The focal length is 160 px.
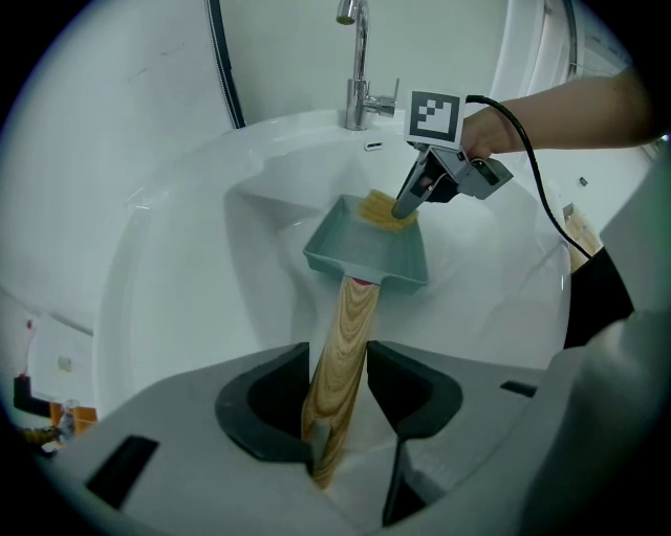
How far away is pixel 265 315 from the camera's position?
0.676ft

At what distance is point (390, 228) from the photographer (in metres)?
0.280

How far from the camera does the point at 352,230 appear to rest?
30.4 centimetres

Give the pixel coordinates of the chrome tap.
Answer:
[361,63]

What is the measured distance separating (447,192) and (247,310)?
346 mm

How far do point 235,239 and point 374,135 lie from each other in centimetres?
33.3

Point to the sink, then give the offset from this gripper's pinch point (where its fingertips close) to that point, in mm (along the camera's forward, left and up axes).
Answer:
(209,273), offset (68, 176, 45)

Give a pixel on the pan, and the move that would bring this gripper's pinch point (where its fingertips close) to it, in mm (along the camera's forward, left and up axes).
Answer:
(367, 251), offset (164, -47, 82)

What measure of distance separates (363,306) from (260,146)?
320 mm

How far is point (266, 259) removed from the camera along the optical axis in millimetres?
233

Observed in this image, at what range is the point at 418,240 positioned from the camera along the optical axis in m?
0.262

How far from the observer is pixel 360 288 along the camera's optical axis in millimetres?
154

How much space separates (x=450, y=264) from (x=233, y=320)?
0.378 metres

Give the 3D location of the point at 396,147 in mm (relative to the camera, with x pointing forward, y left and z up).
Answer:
(308, -143, 286)

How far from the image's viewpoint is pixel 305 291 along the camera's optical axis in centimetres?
23.1

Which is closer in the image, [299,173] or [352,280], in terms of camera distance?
[352,280]

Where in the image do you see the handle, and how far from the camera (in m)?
(345, 336), 0.107 m

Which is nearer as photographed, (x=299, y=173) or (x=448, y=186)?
(x=448, y=186)

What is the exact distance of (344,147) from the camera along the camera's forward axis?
25.7 cm

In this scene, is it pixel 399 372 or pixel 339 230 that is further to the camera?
pixel 339 230

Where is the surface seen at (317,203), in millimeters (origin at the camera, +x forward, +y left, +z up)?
(305, 38, 130)
